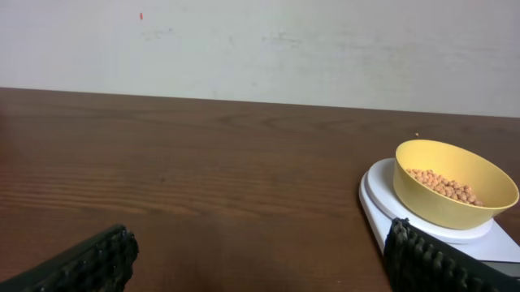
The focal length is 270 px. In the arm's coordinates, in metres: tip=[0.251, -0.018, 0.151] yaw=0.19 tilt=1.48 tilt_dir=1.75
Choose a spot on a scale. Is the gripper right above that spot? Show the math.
Scale: at (382, 199)
Where the gripper would land: below the picture
Offset right in the picture ≈ 0.153 m
Offset up in the picture ≈ 0.168 m
Picture right, in the arm's axes = (cos(yaw), sin(yaw)) = (cos(0.19), sin(0.19)) = (0.982, 0.189)
Picture up, in the arm's axes = (-sin(yaw), cos(yaw)) = (-0.189, 0.982)
Move = offset right × picture right + offset up × picture up = 0.153 × (0.982, 0.189) + 0.168 × (-0.189, 0.982) = (0.118, 0.194) m
New position = tip + move = (0.251, -0.018) + (0.118, 0.194) = (0.369, 0.176) m
Distance to move = √(0.118² + 0.194²) = 0.227 m
Lined up (within 0.02 m)? 0.227 ≥ 0.02, so no
